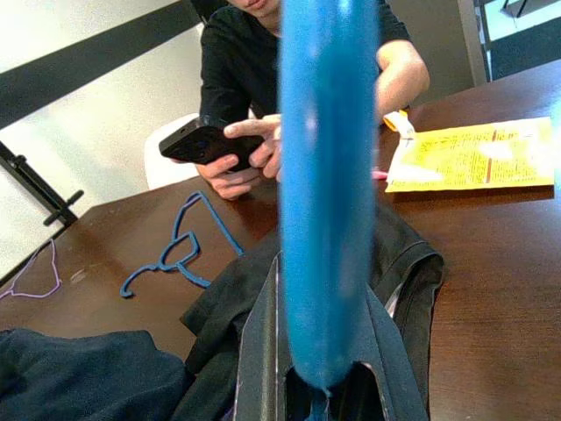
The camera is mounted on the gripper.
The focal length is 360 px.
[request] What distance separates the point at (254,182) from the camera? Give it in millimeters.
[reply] 514 mm.
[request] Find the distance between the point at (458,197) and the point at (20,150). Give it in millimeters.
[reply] 1073 mm.
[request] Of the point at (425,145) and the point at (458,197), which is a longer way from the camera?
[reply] The point at (425,145).
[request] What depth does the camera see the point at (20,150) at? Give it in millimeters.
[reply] 955 mm.
